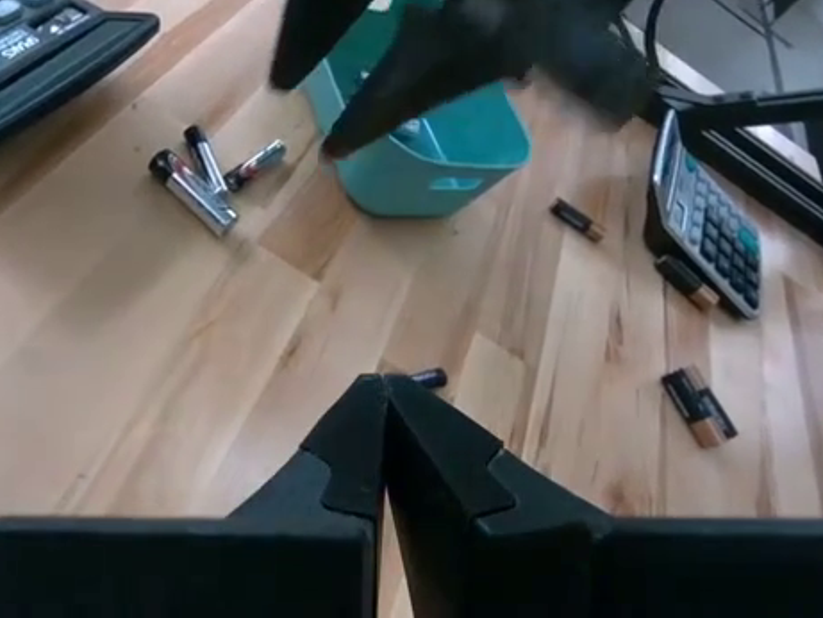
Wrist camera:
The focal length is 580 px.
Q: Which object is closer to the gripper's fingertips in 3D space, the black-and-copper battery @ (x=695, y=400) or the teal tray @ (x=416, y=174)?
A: The teal tray.
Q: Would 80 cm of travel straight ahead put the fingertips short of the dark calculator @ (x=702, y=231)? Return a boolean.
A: False
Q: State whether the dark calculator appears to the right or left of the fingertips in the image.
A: Right.
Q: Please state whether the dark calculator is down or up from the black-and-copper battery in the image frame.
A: Up.
